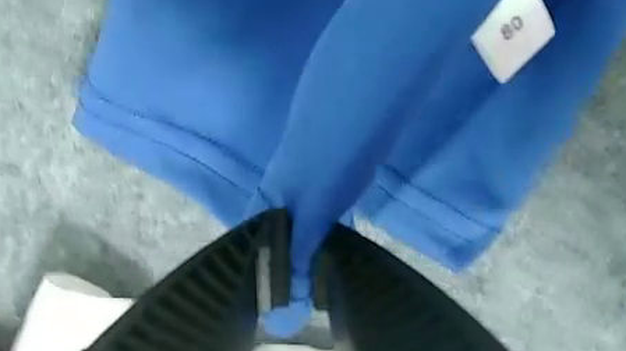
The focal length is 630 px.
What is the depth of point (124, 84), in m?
0.200
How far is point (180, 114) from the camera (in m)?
0.202
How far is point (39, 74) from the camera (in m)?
0.205
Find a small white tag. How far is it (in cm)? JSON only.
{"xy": [516, 29], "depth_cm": 18.1}
